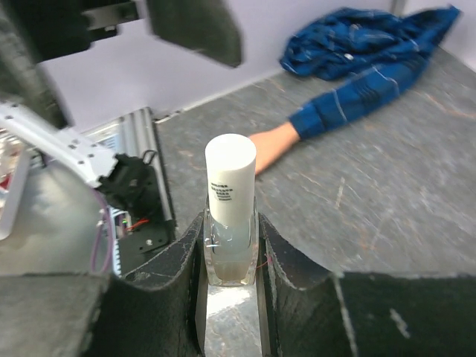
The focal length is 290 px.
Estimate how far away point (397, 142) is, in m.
0.565
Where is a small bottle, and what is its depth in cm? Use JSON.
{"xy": [230, 219], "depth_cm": 10.0}
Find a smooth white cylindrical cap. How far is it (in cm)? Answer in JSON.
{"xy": [230, 152], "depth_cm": 8.5}
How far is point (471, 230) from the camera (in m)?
0.454
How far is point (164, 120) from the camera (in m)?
0.746
